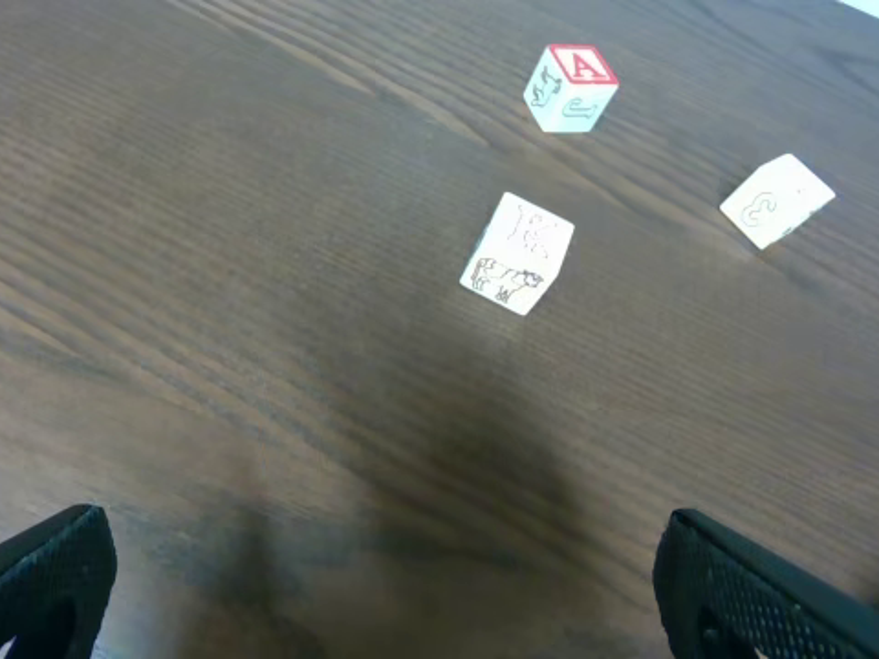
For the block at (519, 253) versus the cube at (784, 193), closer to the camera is the block.
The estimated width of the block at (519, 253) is 31 mm.
